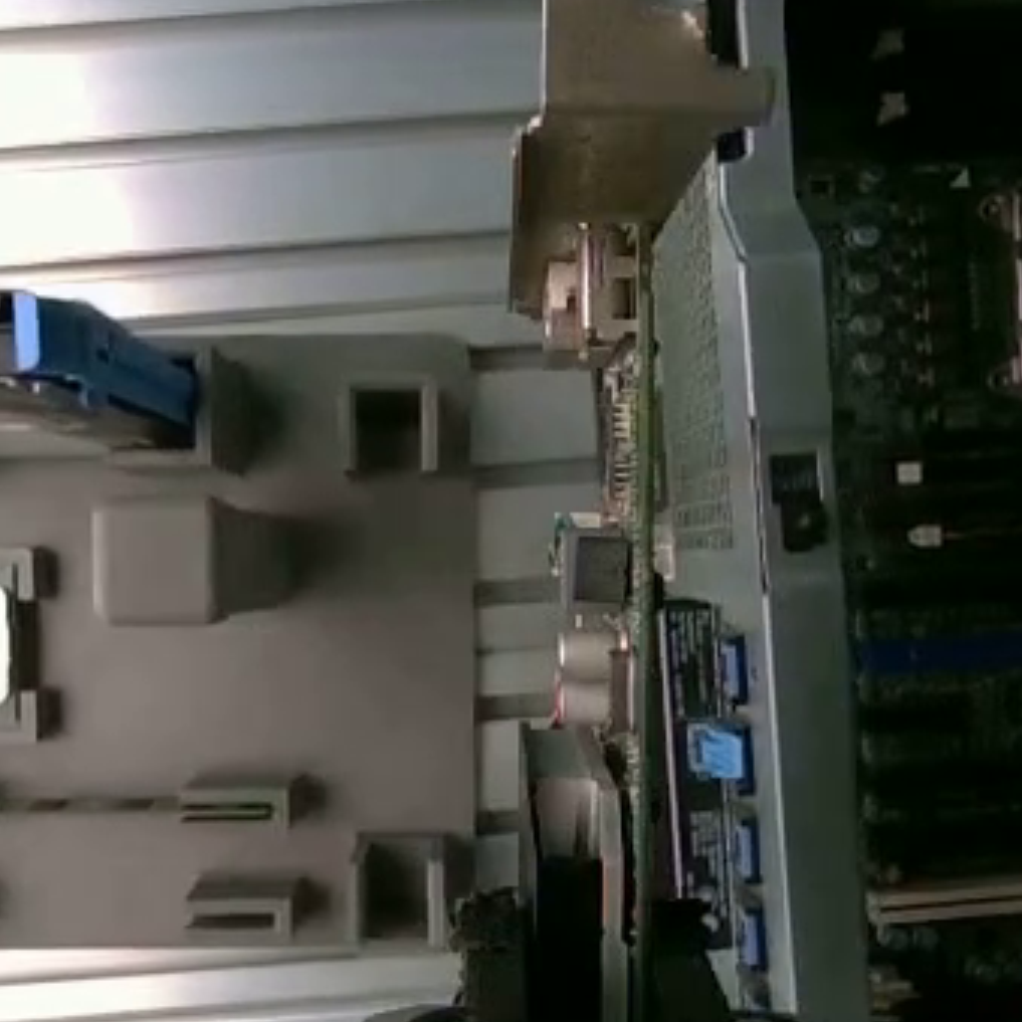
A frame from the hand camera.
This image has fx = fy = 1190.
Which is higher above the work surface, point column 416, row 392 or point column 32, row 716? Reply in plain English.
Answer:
It's point column 416, row 392.
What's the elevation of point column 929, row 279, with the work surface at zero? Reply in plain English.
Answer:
It's 2.0 centimeters up.
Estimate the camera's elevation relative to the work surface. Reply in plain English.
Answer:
It's 40.7 centimeters up.
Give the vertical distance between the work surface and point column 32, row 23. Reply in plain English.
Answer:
It's 0.0 centimeters up.
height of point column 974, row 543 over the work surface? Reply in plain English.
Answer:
It's 1.8 centimeters up.
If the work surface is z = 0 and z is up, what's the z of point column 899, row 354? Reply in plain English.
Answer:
It's 1.6 centimeters up.
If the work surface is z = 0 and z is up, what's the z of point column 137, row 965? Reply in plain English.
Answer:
Its height is 0.0 centimeters.
